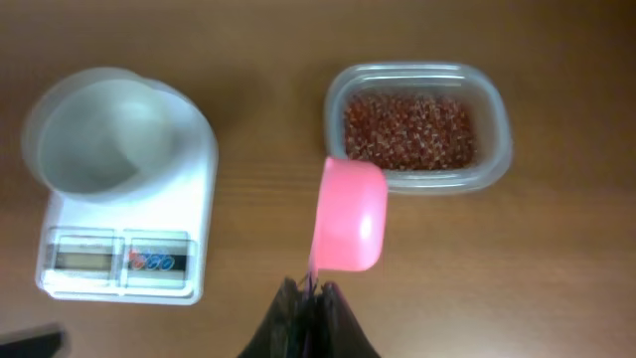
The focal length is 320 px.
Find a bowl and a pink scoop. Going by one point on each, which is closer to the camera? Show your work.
Bowl: at (453, 80), depth ~ 31.4 cm
Pink scoop: at (354, 189), depth ~ 10.6 cm
Compare the depths: 10.6 < 31.4
Closer: pink scoop
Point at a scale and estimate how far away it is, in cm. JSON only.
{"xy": [124, 244], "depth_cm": 31.8}
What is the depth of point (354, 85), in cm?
31.2
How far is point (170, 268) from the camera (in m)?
0.314
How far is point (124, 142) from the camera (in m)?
0.326
